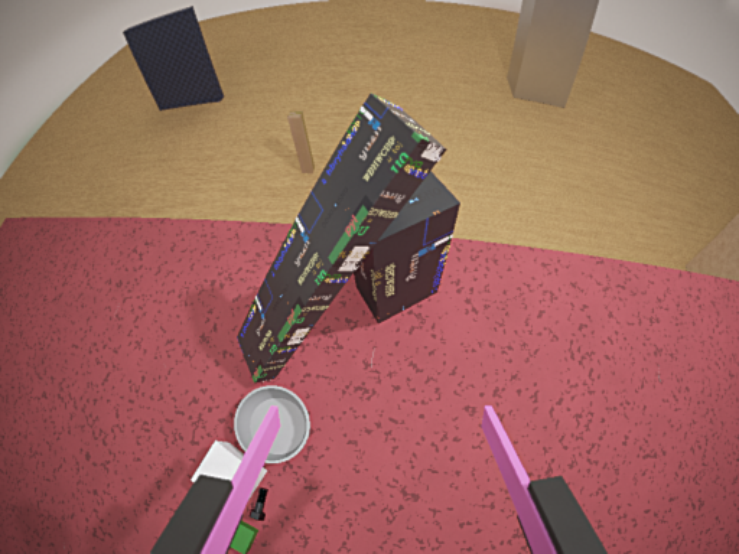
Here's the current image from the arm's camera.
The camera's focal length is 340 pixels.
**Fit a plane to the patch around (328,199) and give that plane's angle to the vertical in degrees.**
39

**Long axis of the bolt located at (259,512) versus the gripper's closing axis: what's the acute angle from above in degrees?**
78

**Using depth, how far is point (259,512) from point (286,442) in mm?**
71

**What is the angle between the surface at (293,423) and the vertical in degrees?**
90

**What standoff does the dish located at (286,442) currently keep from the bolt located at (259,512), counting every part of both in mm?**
26

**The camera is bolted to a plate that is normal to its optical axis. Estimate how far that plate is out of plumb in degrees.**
61

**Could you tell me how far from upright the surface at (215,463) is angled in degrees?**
90

